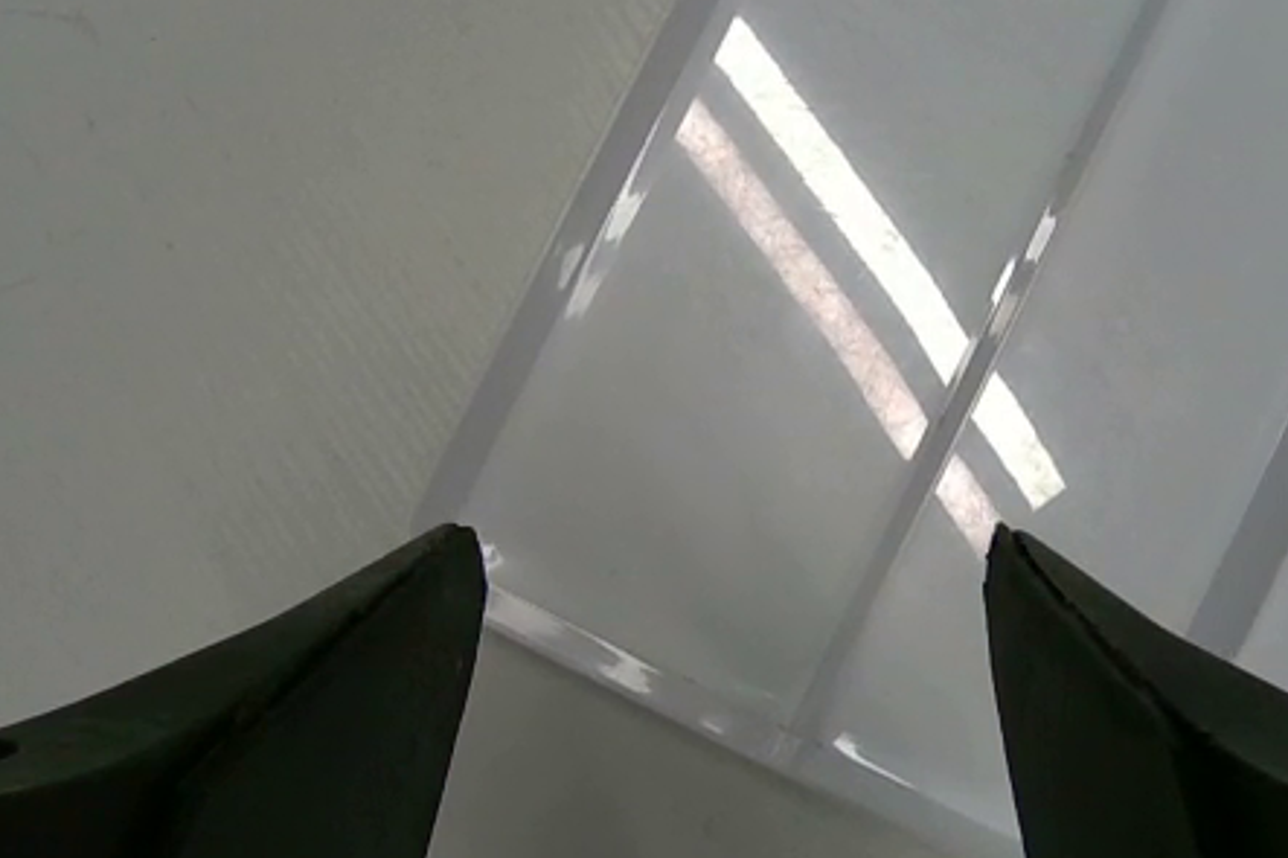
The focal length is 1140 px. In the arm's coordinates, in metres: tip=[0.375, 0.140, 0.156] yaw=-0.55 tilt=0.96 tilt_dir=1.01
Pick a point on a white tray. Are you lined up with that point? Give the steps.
White tray: at (1149, 152)
Spot straight below the gripper: (742, 535)
Offset right in the image ≈ 0.104 m
Offset up in the image ≈ 0.099 m
Image right, in the arm's axes = (cos(yaw), sin(yaw)) = (cos(-0.55), sin(-0.55)) = (0.853, -0.523)
Image up, in the arm's axes = (-sin(yaw), cos(yaw)) = (0.523, 0.853)
Move = offset right × image right + offset up × image up = 0.104 × (0.853, -0.523) + 0.099 × (0.523, 0.853) = (0.140, 0.030) m
Goal = tip + move = (0.375, 0.140) + (0.140, 0.030) = (0.515, 0.170) m
Distance to move = √(0.140² + 0.030²) = 0.143 m
Lined up (within 0.02 m)? 0.143 ≥ 0.02, so no
